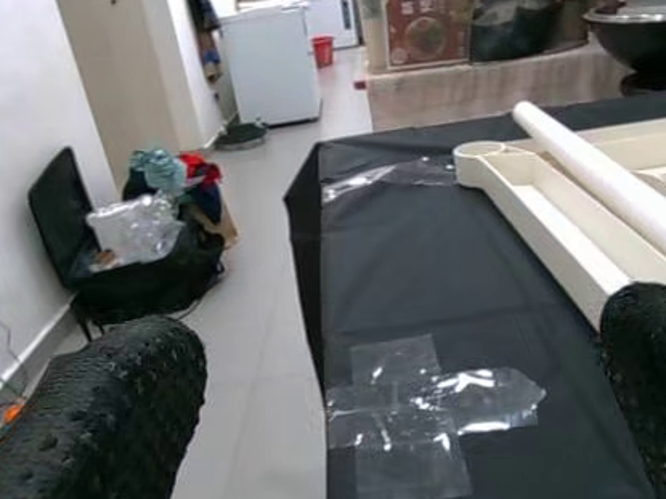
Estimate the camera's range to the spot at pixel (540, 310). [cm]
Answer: The estimated depth of the spot at pixel (540, 310) from the camera is 44.8cm.
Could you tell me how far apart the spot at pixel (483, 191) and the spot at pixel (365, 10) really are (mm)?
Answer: The straight-line distance between the spot at pixel (483, 191) and the spot at pixel (365, 10) is 863mm.
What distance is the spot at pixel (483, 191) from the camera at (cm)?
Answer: The depth of the spot at pixel (483, 191) is 67.3cm.
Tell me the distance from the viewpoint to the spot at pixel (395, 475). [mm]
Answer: The depth of the spot at pixel (395, 475) is 325mm.
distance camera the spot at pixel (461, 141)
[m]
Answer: From where the picture was taken, the spot at pixel (461, 141) is about 0.825m away.
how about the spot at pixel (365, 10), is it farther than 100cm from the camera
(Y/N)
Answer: Y
